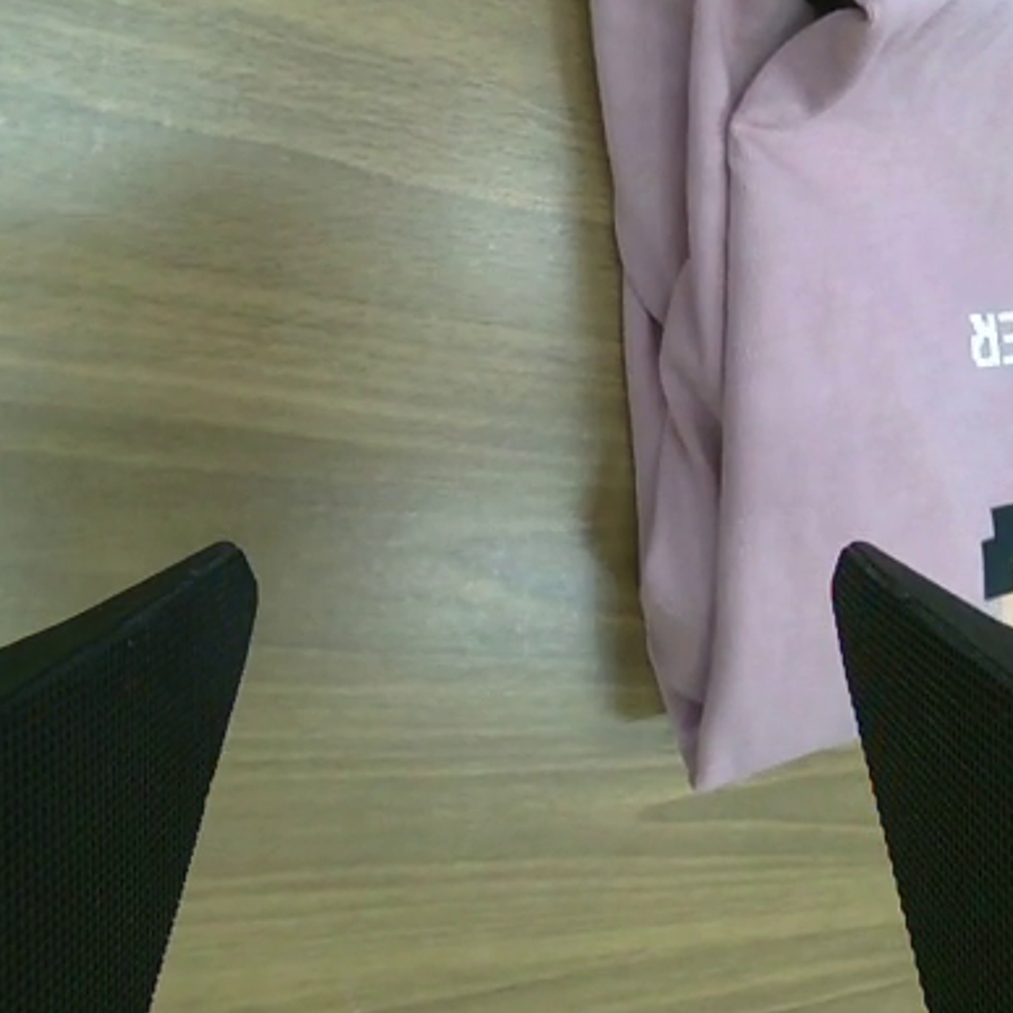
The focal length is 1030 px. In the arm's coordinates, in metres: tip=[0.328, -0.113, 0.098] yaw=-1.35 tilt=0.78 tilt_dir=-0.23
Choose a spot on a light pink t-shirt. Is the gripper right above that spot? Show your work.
Light pink t-shirt: pixel (681, 48)
Going straight down, the gripper lands at: (400, 460)
Error right in the picture ≈ 0.063 m
Error up in the picture ≈ 0.087 m
Picture right, in the arm's axes = (cos(yaw), sin(yaw)) = (cos(-1.35), sin(-1.35)) = (0.219, -0.976)
Picture up, in the arm's axes = (-sin(yaw), cos(yaw)) = (0.976, 0.219)
Move = error right * picture right + error up * picture up = 0.063 * (0.219, -0.976) + 0.087 * (0.976, 0.219) = (0.099, -0.042) m
New position = tip + move = (0.328, -0.113) + (0.099, -0.042) = (0.427, -0.155) m
Length of the move = sqrt(0.099^2 + (-0.042)^2) = 0.108 m
Lined up (within 0.02 m)? 0.108 >= 0.02, so no
